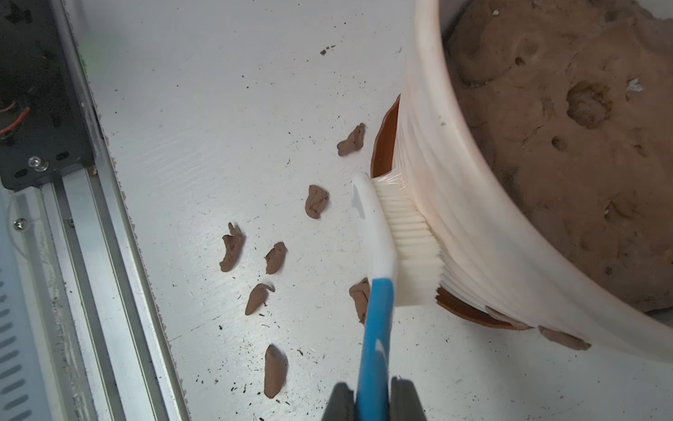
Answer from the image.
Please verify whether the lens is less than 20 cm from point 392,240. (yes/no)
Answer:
Yes.
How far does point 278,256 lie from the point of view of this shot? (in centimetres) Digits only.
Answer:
25.3
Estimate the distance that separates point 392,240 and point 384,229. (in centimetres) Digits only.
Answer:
0.5
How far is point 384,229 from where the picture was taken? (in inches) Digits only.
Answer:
4.6
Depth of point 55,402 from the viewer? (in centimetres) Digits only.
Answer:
23.6
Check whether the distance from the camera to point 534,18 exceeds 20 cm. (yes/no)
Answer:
No.
